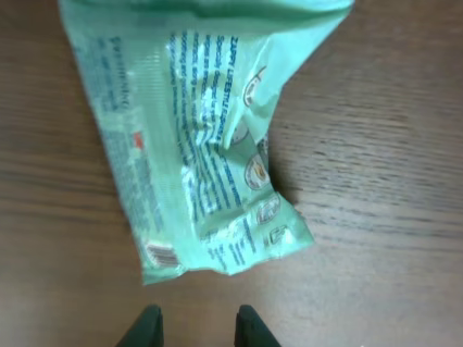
Query: Estimate how far the teal plastic packet at pixel x=188, y=63 sits to the left or right of the gripper tips.
Result: 0.1 in left
Query: In the direction the gripper is pointing, how far off is the teal plastic packet at pixel x=188, y=63?
(1) 2.7 in
(2) 1.0 in
(3) 1.7 in
(4) 4.2 in
Result: 3
Query: Identify whether the end effector should move up or down in the wrist image to point at the teal plastic packet at pixel x=188, y=63.
(1) down
(2) up
Result: 2
